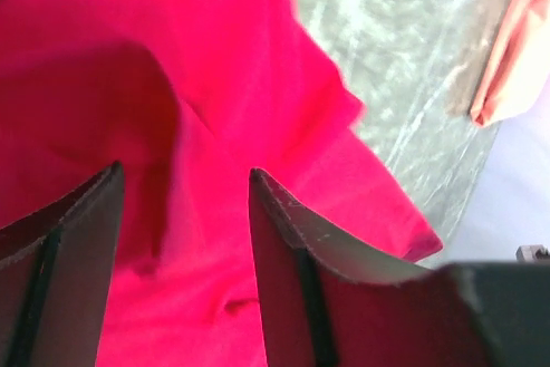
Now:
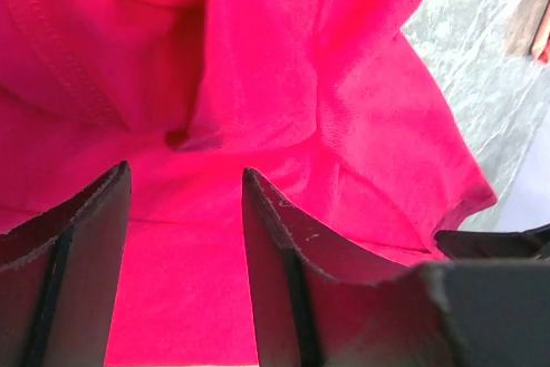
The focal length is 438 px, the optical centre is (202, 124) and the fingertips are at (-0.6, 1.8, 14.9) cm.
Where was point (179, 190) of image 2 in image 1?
[144, 300]
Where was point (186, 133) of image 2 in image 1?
[153, 251]
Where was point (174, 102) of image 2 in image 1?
[141, 236]
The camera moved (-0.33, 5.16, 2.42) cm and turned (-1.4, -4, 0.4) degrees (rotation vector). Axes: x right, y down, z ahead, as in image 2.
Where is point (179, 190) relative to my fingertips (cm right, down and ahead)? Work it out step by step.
Match in image 1: (144, 300)
Lens distortion: small
Corrected for the turn = (144, 300) rotated by (1.4, 4, -0.4) degrees = (176, 287)
Shift in y = 287 − 190 = 97 px
Pixels from centre = 287 − 124 = 163 px
Depth = (focal length × move down − pixels from centre × move ahead) / shift = (438 × 5.16 − 163 × 2.42) / 97 = (2260.08 − 394.46) / 97 = 1865.62 / 97 = 19.2 cm
Right of the camera = (x − centre x) × depth / focal length = (179 − 202) × 19.2 / 438 = -1.0 cm
Down from the camera = (y − centre y) × depth / focal length = (190 − 124) × 19.2 / 438 = 2.9 cm
Offset = (right, down, depth) − fingertips = (-1.0, 2.9, 19.2) − (-0.6, 1.8, 14.9) = (-0.4, 1.1, 4.3) cm
Is that point where the fingertips would close? no
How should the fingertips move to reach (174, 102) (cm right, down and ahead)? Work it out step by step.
Match in image 1: (141, 236)
Lens distortion: small
Corrected for the turn = (141, 236) rotated by (1.4, 4, -0.4) degrees = (173, 224)
Shift in y = 224 − 102 = 122 px
Pixels from centre = 224 − 124 = 100 px
Depth = (focal length × move down − pixels from centre × move ahead) / shift = (438 × 5.16 − 100 × 2.42) / 122 = (2260.08 − 242) / 122 = 2018.08 / 122 = 16.5 cm
Right of the camera = (x − centre x) × depth / focal length = (174 − 202) × 16.5 / 438 = -1.1 cm
Down from the camera = (y − centre y) × depth / focal length = (102 − 124) × 16.5 / 438 = -0.8 cm
Offset = (right, down, depth) − fingertips = (-1.1, -0.8, 16.5) − (-0.6, 1.8, 14.9) = (-0.5, -2.6, 1.6) cm
Is that point where the fingertips would close? no
